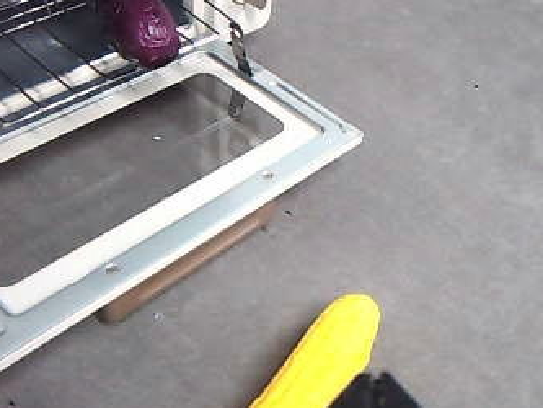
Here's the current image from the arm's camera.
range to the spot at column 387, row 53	68.7 centimeters.
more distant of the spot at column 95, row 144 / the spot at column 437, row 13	The spot at column 437, row 13.
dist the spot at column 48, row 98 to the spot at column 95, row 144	4.8 centimeters.
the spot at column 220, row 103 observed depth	60.8 centimeters.
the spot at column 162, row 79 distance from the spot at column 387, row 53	22.8 centimeters.
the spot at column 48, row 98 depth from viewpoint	52.9 centimeters.
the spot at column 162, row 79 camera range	56.2 centimeters.
